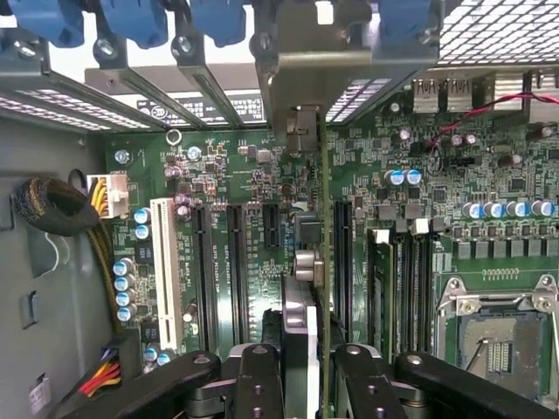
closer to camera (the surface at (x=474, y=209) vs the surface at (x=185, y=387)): The surface at (x=185, y=387)
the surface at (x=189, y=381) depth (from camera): 90 mm
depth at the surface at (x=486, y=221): 200 mm
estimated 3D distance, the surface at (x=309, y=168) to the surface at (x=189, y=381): 135 mm
